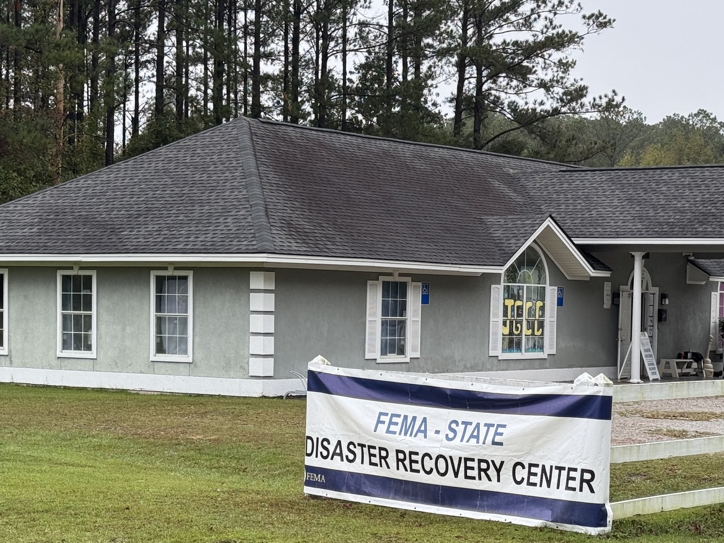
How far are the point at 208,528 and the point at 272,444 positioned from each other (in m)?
5.85

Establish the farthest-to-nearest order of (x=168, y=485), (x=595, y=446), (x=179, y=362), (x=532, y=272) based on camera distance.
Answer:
(x=532, y=272)
(x=179, y=362)
(x=168, y=485)
(x=595, y=446)

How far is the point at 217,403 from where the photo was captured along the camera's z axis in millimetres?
21694

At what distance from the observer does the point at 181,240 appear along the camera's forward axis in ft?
77.4

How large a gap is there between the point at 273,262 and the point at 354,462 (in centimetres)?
1104

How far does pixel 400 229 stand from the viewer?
26.4m

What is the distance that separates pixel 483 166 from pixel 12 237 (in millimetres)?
12352

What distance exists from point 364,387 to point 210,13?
3994cm

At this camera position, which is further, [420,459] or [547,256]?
[547,256]

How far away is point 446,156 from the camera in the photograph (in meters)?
33.0

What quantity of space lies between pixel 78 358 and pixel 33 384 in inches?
45.4

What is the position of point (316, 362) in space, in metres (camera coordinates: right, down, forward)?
(-0.42, 0.83, 12.14)

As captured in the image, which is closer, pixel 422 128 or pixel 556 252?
pixel 556 252

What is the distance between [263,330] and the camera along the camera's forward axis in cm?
2303

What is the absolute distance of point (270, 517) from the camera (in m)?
10.8

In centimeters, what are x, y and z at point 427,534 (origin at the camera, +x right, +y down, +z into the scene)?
(51, 205, 1028)

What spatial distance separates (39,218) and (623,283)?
44.5ft

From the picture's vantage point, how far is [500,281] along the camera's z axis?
27.9 metres

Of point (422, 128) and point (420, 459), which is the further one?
point (422, 128)

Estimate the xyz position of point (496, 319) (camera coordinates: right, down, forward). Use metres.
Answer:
(2.83, 1.02, 27.96)

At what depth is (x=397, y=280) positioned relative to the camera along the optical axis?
1018 inches

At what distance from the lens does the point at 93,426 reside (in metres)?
18.0

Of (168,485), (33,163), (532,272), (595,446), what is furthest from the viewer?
(33,163)
